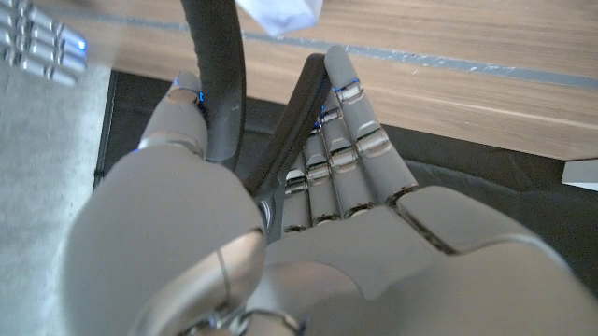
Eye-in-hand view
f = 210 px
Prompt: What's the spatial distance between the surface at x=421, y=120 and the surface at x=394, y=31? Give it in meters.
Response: Roughly 0.266m in a straight line.

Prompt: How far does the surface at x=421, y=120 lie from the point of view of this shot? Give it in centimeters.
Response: 43.2cm or so.

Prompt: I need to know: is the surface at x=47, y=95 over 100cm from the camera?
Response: No.

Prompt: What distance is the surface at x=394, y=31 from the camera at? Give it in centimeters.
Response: Roughly 22.1cm from the viewpoint.

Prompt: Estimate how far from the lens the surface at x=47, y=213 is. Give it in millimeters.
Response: It's roughly 606mm from the lens.

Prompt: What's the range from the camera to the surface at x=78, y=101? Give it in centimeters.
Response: Maybe 60.4cm.

